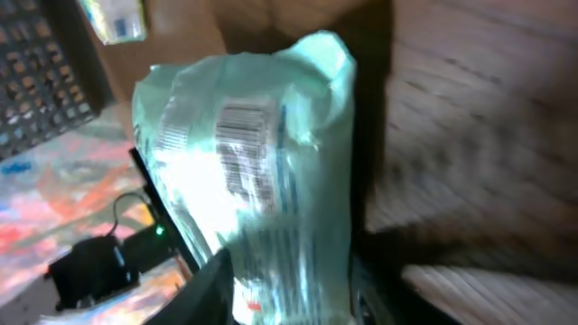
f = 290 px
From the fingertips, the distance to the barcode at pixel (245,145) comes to 4.6 cm.
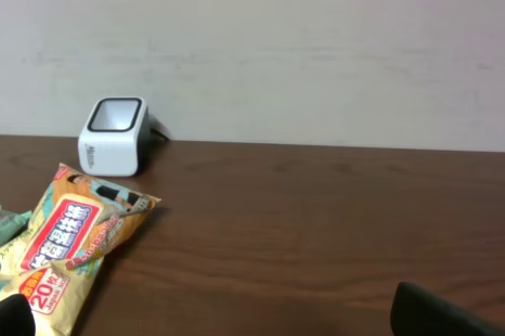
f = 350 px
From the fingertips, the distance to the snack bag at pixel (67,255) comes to 24.9 cm.
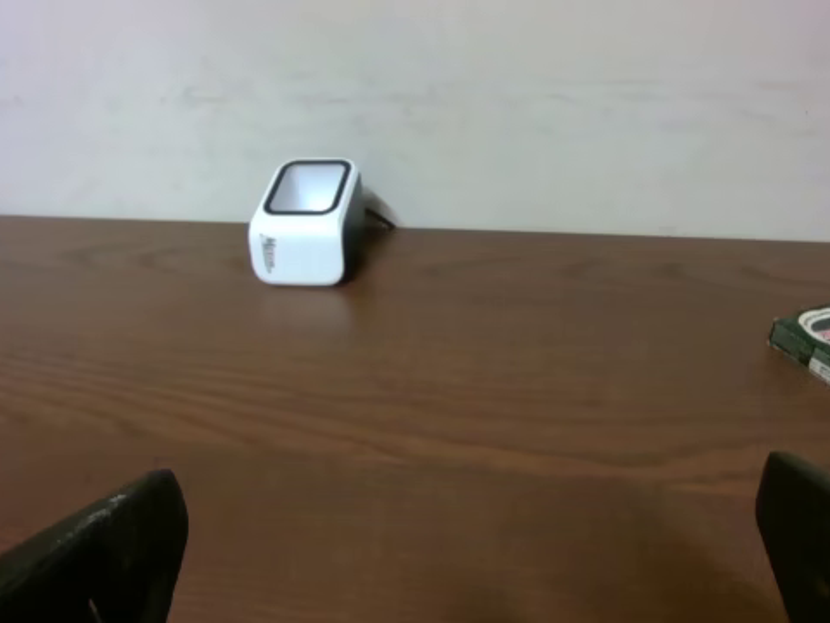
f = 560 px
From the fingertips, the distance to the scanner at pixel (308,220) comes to 43.4 cm.
